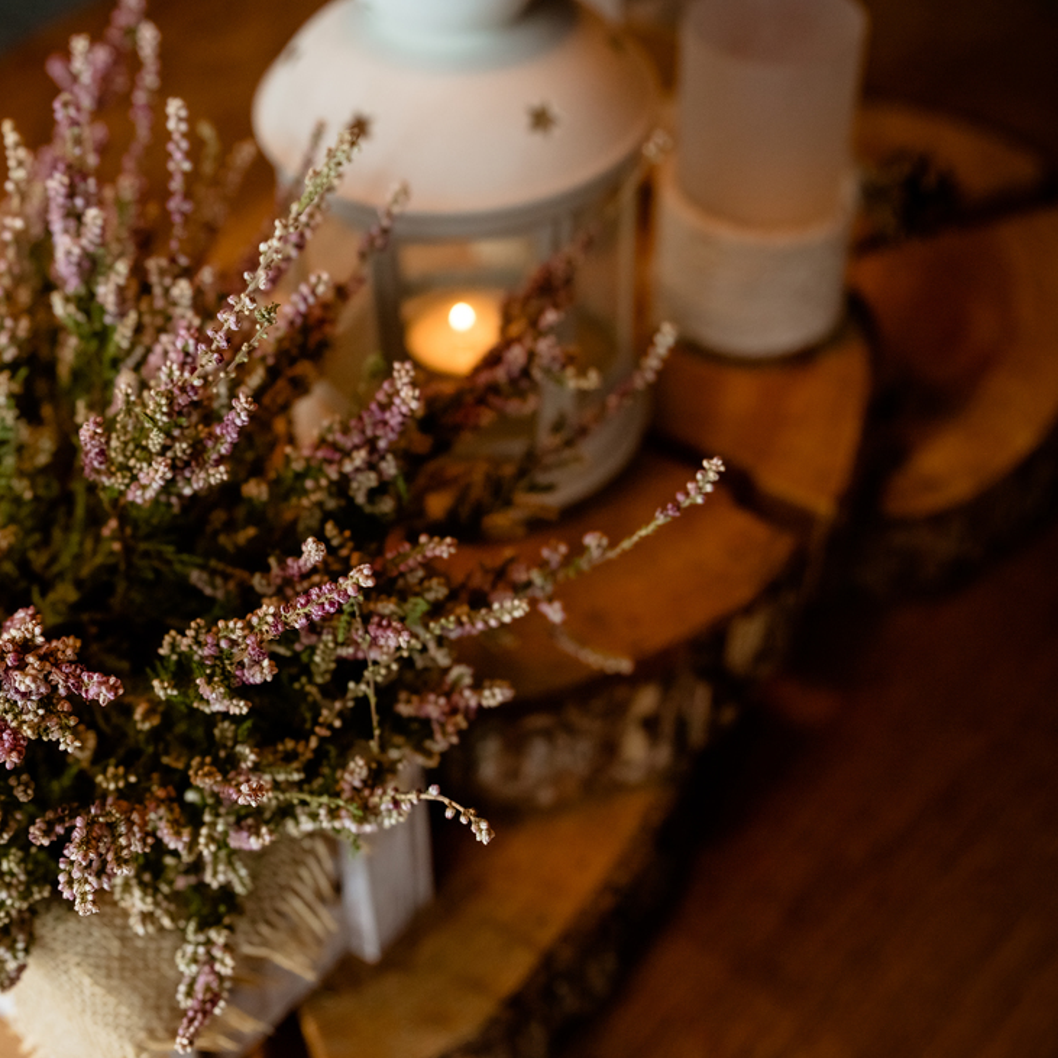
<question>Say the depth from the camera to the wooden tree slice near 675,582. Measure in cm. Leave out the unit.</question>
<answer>60.4</answer>
